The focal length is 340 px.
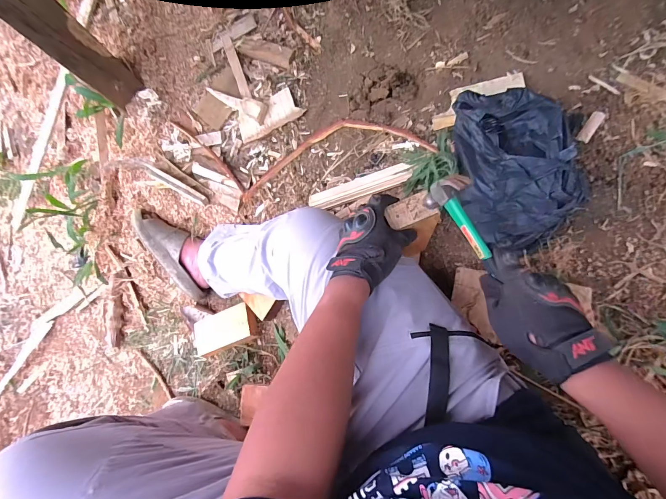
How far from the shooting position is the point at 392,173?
68.8 centimetres

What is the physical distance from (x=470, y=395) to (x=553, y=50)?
637mm

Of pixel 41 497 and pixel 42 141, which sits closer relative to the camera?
pixel 41 497

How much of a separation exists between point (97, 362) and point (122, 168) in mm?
612

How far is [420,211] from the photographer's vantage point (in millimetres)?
513

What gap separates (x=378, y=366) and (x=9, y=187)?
161.1 cm

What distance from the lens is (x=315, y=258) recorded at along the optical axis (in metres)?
0.515

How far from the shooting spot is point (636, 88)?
1.850 ft

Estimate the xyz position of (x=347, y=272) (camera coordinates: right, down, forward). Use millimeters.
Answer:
(19, 30, 433)

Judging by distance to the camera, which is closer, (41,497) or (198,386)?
(41,497)

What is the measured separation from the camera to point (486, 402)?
38.5 cm

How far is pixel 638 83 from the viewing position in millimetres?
563

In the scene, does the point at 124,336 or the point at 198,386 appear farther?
the point at 124,336

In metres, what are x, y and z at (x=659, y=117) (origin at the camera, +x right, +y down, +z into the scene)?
(0.530, -0.214, 0.545)

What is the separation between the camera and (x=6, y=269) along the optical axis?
4.068ft

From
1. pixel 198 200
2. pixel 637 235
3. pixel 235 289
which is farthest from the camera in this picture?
pixel 198 200

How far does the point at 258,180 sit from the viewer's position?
0.851m

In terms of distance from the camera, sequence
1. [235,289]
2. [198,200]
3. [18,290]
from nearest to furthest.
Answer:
[235,289]
[198,200]
[18,290]

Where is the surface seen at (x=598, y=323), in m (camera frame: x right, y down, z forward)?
(0.416, 0.116, 0.525)

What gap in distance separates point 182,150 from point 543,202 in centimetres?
83.4

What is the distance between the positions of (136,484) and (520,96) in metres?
0.746

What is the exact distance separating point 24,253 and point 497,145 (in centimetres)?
155.8

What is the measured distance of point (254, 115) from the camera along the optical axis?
82.3 centimetres
